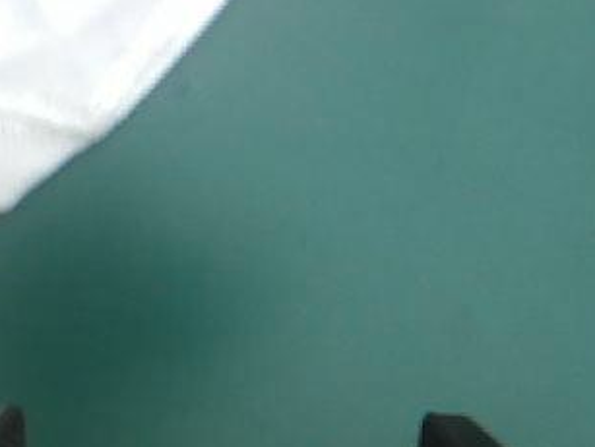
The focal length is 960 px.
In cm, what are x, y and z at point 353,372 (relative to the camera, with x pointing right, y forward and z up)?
(1.4, 24.6, -3.8)

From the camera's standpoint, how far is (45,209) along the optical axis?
0.737ft

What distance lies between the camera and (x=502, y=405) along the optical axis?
257 millimetres

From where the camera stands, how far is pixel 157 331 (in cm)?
23.3

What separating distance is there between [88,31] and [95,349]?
0.08m

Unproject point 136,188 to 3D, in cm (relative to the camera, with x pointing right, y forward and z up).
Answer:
(-3.9, 23.0, 0.9)

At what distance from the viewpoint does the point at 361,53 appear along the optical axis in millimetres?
242

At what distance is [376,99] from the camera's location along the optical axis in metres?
0.24

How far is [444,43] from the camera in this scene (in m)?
0.25

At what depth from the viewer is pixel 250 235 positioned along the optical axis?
0.780 ft

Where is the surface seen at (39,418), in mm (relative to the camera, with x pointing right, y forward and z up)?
(-62, 227, -47)

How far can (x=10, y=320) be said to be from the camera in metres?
0.22

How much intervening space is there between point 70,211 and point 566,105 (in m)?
0.13

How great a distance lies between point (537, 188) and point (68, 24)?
0.413ft

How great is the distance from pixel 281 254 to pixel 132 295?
1.52 inches

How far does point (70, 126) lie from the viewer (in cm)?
22.2

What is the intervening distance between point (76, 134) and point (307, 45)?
61mm
